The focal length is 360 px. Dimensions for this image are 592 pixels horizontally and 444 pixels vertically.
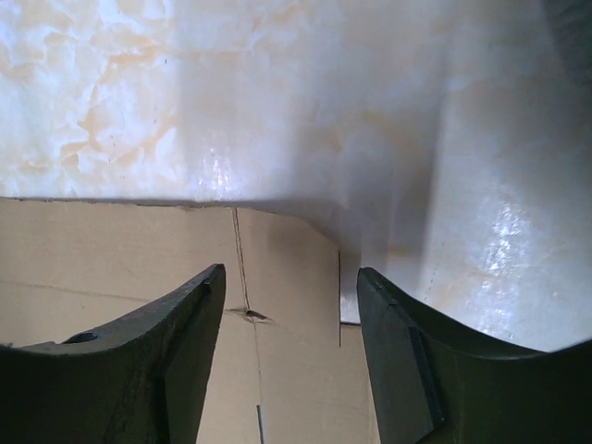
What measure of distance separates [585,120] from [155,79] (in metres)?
0.177

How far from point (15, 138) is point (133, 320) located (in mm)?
190

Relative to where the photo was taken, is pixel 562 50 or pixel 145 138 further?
pixel 145 138

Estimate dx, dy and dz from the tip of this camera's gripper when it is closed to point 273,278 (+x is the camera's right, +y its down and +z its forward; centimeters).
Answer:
(-0.8, 0.7, 3.6)

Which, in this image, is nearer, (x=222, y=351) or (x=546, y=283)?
(x=546, y=283)

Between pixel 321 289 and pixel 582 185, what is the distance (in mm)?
114

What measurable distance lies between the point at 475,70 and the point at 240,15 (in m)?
0.096

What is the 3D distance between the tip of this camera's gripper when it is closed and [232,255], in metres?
0.049

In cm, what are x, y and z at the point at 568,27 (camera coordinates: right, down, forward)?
(9.1, -6.6, 12.0)

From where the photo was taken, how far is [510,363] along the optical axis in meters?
0.046

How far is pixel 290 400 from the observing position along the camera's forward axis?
0.207 m

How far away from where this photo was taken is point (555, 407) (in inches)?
1.68

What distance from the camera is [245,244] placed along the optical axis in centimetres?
18.4

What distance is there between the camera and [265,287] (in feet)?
0.618

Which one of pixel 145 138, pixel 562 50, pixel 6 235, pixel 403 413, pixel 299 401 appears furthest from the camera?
pixel 6 235

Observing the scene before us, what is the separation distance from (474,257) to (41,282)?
0.265 meters

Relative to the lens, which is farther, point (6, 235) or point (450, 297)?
point (6, 235)

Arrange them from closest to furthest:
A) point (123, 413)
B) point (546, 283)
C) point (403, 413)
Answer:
point (123, 413), point (403, 413), point (546, 283)

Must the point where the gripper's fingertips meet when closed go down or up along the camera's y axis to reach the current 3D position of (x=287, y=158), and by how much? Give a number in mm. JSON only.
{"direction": "up", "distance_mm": 50}

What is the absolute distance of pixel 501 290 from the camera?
0.153 meters

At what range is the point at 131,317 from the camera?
0.291 ft

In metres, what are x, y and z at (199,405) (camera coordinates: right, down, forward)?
(-0.029, 0.055, 0.110)

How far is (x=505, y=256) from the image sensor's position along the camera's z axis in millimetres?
148

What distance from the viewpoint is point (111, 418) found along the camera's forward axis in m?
0.061

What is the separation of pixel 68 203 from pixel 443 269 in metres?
0.209

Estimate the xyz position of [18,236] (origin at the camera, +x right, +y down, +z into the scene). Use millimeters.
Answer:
(-181, 7, 235)

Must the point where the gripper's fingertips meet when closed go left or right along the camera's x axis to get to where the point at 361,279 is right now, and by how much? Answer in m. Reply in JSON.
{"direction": "right", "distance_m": 0.028}
